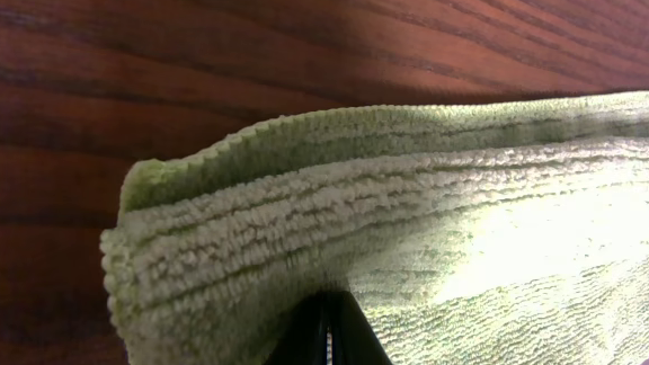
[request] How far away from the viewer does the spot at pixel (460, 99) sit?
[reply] 0.117 m.
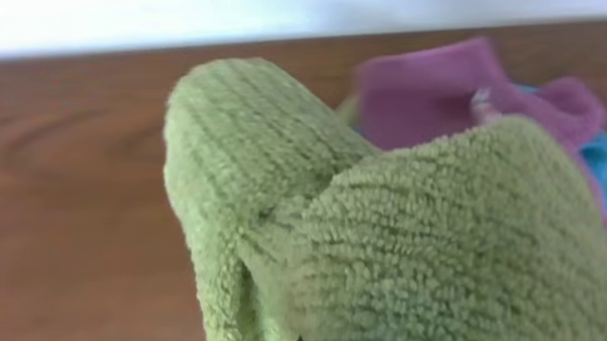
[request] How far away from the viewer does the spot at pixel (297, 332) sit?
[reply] 0.079 m.
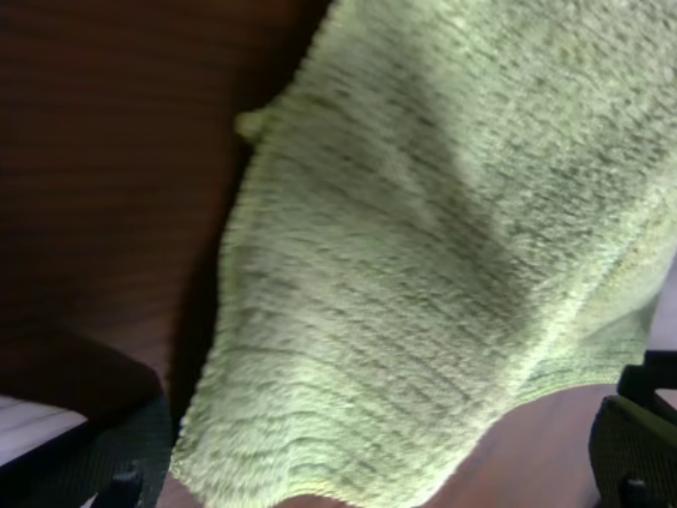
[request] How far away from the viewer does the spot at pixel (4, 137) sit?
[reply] 0.074 m.
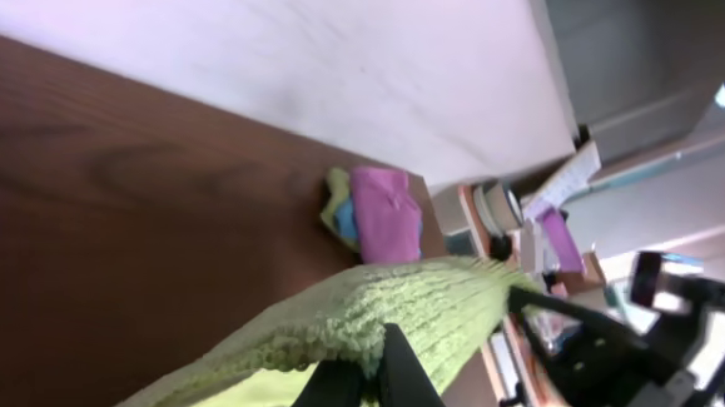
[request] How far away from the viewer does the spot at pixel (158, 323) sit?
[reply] 0.335 m.
